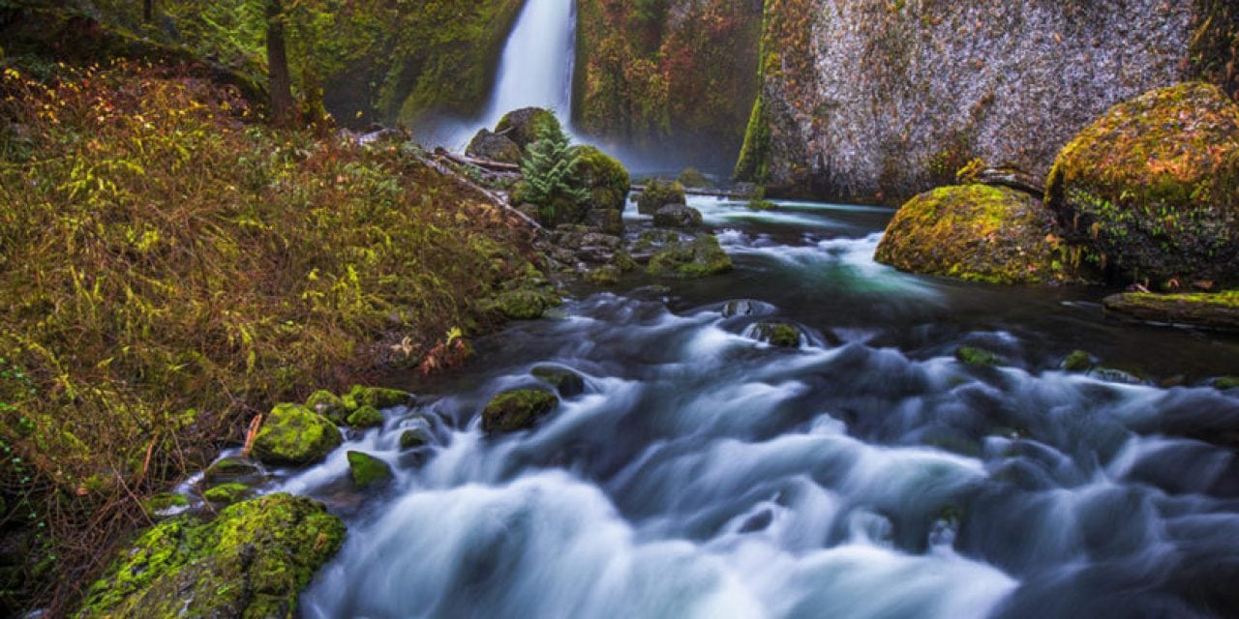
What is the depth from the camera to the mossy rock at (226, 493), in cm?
363.5
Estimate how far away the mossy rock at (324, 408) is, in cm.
460.9
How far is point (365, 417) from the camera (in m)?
4.578
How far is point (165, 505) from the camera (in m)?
3.469
